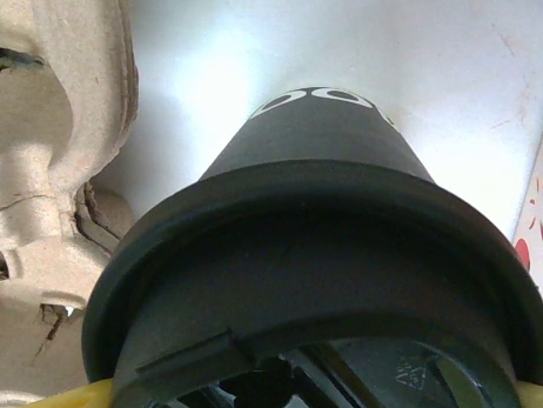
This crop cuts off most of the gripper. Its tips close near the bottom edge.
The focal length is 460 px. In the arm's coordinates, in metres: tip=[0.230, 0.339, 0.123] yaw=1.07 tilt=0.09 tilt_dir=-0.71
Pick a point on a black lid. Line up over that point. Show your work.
Black lid: pixel (312, 369)
Where the gripper would land: (315, 405)
Gap right in the image ≈ -0.001 m
Gap up in the image ≈ 0.026 m
Image right, in the arm's axes = (cos(yaw), sin(yaw)) = (cos(1.07), sin(1.07)) = (0.480, 0.877)
Image up, in the arm's axes = (-sin(yaw), cos(yaw)) = (-0.877, 0.480)
Move = gap right * image right + gap up * image up = -0.001 * (0.480, 0.877) + 0.026 * (-0.877, 0.480) = (-0.023, 0.012) m
New position = tip + move = (0.230, 0.339) + (-0.023, 0.012) = (0.207, 0.351) m
Distance to move = sqrt((-0.023)^2 + 0.012^2) = 0.026 m
Lined up before moving (within 0.02 m)? 0.026 >= 0.02, so no
